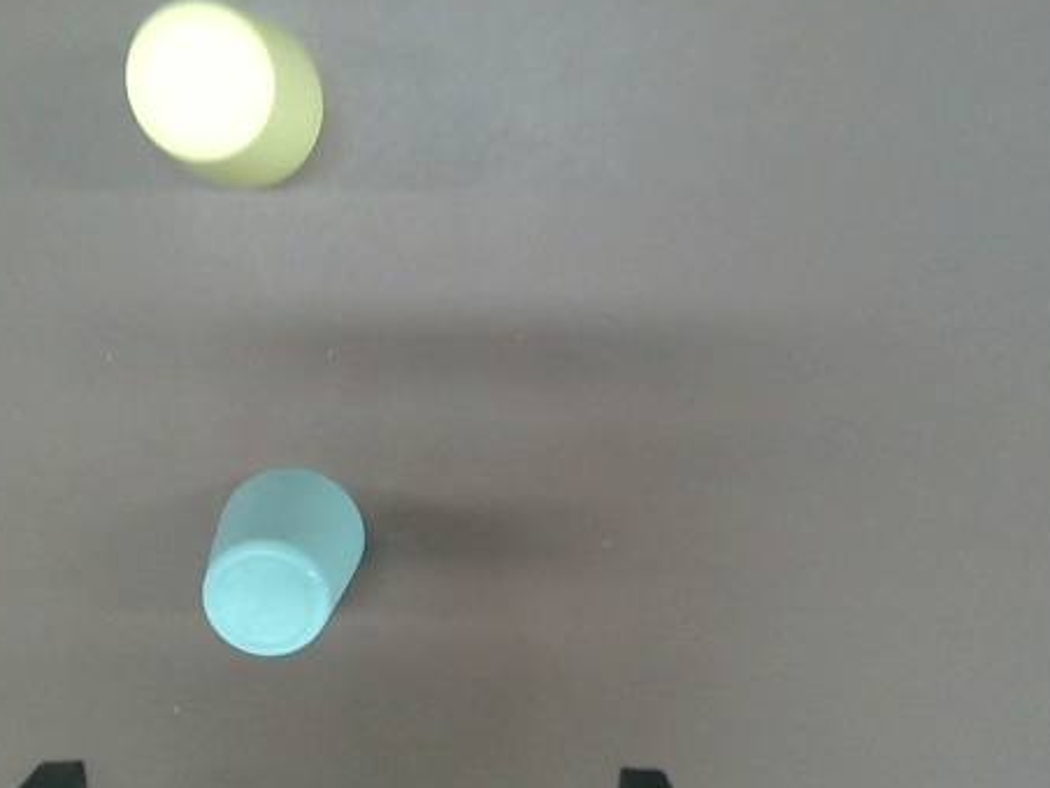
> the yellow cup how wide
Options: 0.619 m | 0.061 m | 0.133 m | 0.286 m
0.061 m
